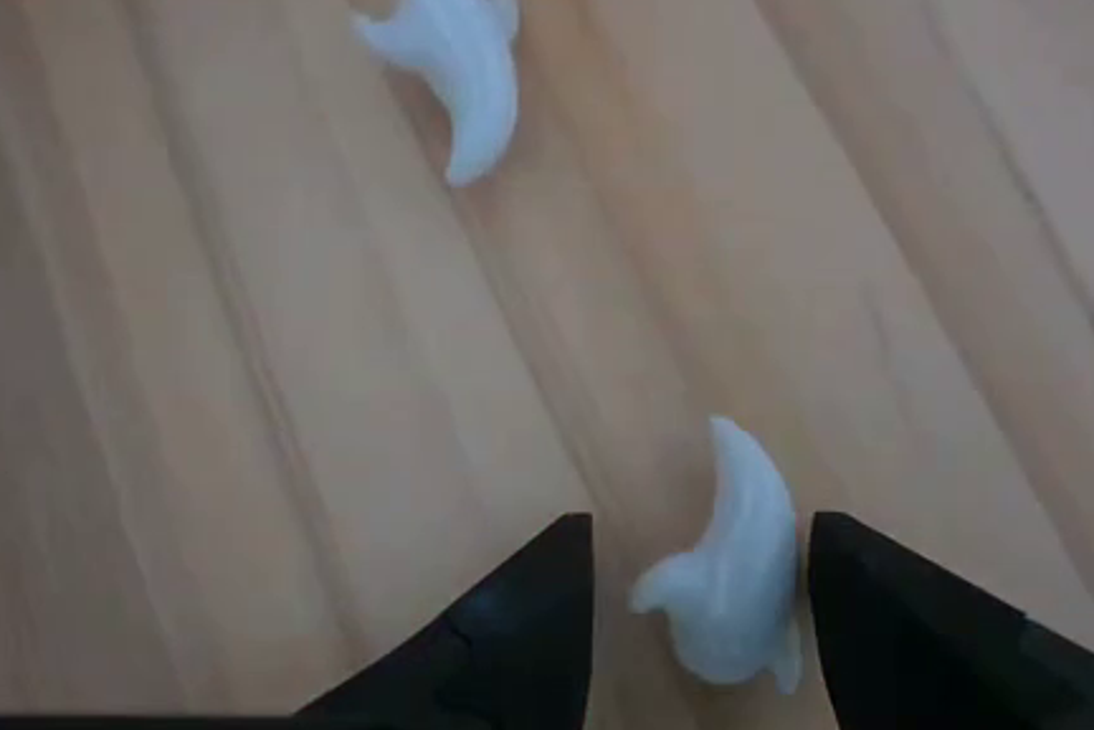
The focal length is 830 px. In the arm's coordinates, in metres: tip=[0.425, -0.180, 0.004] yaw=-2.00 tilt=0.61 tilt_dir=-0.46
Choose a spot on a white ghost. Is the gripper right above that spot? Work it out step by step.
White ghost: pixel (733, 566)
Where the gripper would land: (702, 543)
Offset right in the image ≈ 0.003 m
Offset up in the image ≈ -0.003 m
Image right, in the arm's axes = (cos(yaw), sin(yaw)) = (cos(-2.00), sin(-2.00)) = (-0.416, -0.909)
Image up, in the arm's axes = (-sin(yaw), cos(yaw)) = (0.909, -0.416)
Move = offset right × image right + offset up × image up = 0.003 × (-0.416, -0.909) + (-0.003) × (0.909, -0.416) = (-0.004, -0.001) m
New position = tip + move = (0.425, -0.180) + (-0.004, -0.001) = (0.421, -0.181) m
Length of the move = √((-0.004)² + (-0.001)²) = 0.004 m
Lined up (within 0.02 m)? 0.004 < 0.02, so yes
